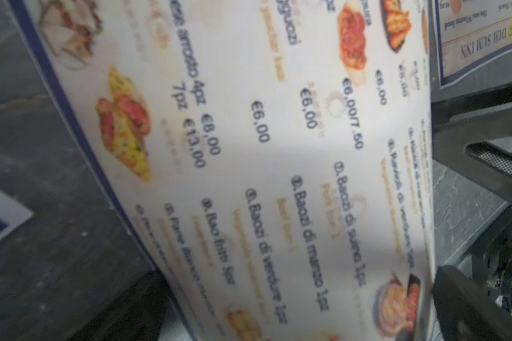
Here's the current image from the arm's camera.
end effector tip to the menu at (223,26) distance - 82 mm.
